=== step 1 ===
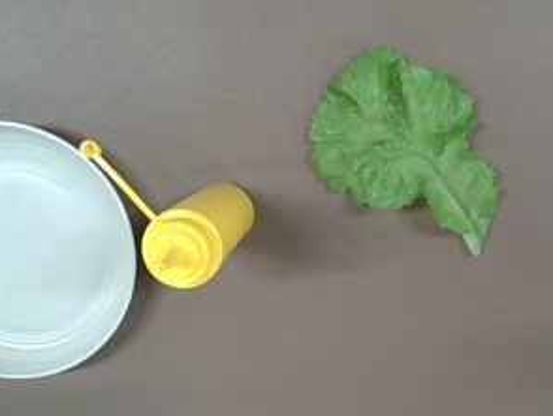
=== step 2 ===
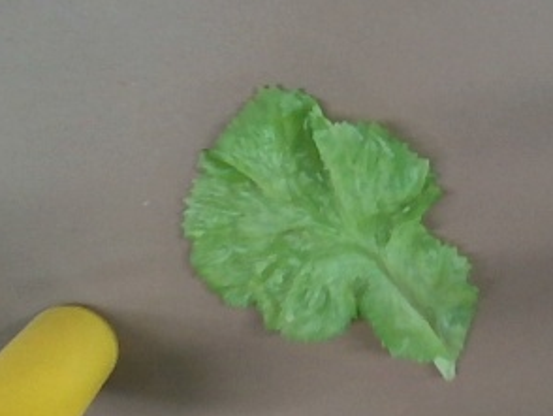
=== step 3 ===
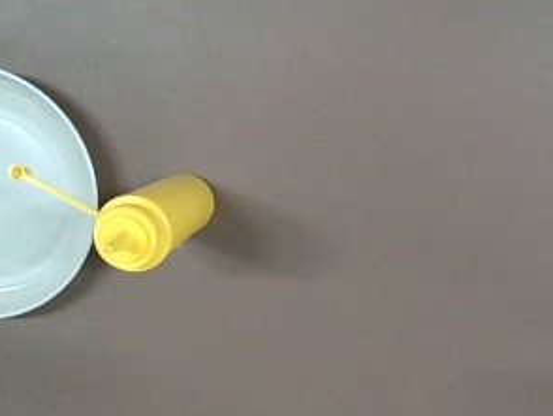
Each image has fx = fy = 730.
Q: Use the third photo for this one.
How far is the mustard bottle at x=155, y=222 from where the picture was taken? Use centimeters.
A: 44 centimeters
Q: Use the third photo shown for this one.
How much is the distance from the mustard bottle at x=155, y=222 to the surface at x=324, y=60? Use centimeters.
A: 20 centimeters
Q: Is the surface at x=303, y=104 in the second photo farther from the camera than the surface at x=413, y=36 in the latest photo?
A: no
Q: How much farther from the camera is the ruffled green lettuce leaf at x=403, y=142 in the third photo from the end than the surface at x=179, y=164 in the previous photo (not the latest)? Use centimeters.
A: 17 centimeters
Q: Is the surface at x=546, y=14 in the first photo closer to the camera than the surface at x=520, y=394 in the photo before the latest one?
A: no
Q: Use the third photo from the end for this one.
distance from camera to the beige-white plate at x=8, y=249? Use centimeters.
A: 59 centimeters
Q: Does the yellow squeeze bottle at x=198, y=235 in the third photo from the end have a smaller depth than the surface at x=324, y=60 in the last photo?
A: yes
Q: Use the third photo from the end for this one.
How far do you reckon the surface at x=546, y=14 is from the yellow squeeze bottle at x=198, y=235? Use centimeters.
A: 30 centimeters
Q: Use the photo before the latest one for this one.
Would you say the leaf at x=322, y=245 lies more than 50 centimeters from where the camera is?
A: no
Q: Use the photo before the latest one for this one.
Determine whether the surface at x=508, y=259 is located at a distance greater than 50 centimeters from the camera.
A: no
